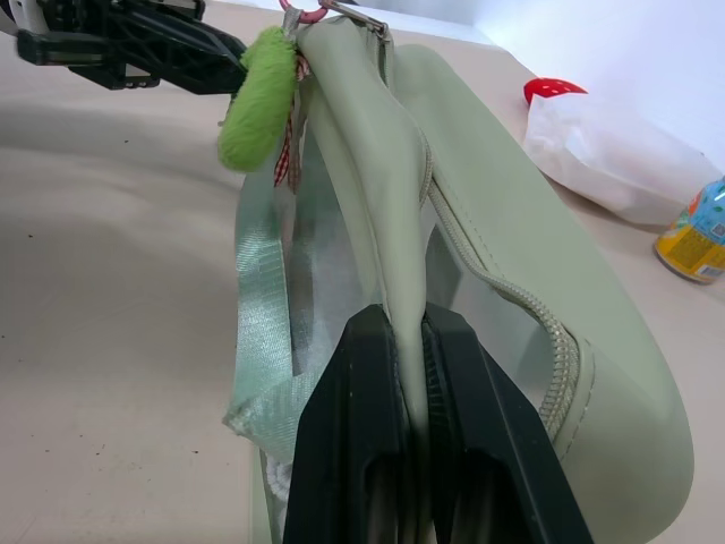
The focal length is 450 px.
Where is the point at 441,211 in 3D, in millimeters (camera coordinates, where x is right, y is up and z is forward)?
(21, 15, 111)

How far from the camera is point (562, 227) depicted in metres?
0.115

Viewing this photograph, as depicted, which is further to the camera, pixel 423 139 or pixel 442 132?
pixel 442 132

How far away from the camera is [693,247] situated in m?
0.400

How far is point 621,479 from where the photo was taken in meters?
0.081

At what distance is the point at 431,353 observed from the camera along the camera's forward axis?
0.073 metres

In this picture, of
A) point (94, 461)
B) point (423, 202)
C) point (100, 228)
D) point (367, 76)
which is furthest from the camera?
point (100, 228)

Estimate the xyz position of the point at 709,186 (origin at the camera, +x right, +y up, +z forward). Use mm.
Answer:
(314, 76, 395)

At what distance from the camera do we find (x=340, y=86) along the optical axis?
5.13 inches

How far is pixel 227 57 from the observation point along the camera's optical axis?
19.9 centimetres

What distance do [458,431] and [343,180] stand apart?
84 mm

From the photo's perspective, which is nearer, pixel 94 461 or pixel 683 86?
pixel 94 461

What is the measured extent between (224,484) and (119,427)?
0.055 meters

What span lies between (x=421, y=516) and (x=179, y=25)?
8.72 inches

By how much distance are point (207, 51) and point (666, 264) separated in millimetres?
435

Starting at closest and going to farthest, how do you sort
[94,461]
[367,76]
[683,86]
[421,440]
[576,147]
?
[421,440] < [367,76] < [94,461] < [576,147] < [683,86]

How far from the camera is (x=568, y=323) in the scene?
0.084m

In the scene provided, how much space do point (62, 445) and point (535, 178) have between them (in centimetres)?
21.7

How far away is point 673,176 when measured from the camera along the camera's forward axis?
421 mm

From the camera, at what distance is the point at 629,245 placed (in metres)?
0.437

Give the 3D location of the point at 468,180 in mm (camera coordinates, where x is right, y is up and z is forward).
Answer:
(30, 25, 122)

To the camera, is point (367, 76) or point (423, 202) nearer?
point (423, 202)

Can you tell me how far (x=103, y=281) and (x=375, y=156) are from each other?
8.42 inches
